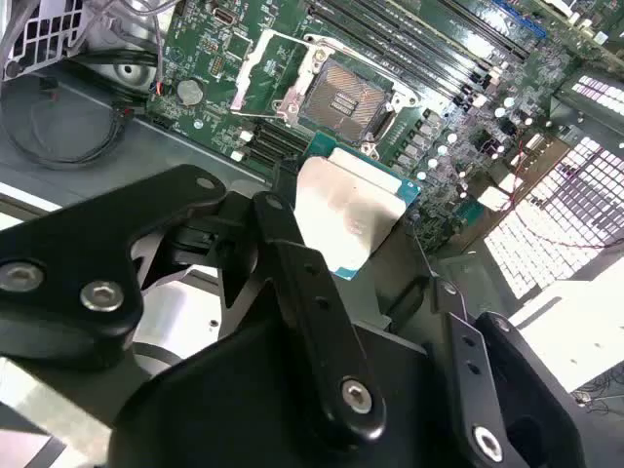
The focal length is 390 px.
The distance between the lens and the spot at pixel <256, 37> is 28.6 cm.
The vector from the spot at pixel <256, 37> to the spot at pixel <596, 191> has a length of 26.4 cm.
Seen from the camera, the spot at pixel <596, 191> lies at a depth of 26.1 cm.
